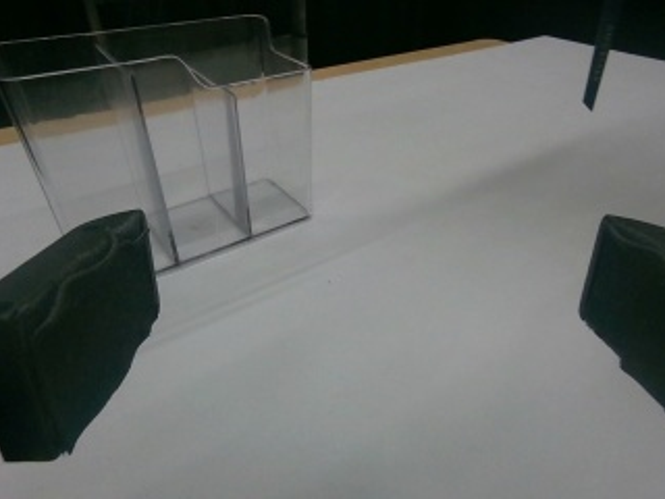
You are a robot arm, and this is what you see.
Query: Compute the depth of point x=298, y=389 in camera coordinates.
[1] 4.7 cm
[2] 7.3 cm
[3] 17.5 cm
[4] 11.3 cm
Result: [3] 17.5 cm
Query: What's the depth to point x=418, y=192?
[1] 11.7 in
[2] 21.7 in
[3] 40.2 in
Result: [1] 11.7 in
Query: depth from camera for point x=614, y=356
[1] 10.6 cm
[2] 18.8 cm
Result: [2] 18.8 cm
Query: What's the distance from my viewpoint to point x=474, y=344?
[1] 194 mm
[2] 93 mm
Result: [1] 194 mm
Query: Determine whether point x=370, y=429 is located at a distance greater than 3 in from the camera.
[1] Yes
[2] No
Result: [1] Yes
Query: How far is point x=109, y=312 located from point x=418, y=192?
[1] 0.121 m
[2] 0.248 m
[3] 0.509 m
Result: [2] 0.248 m
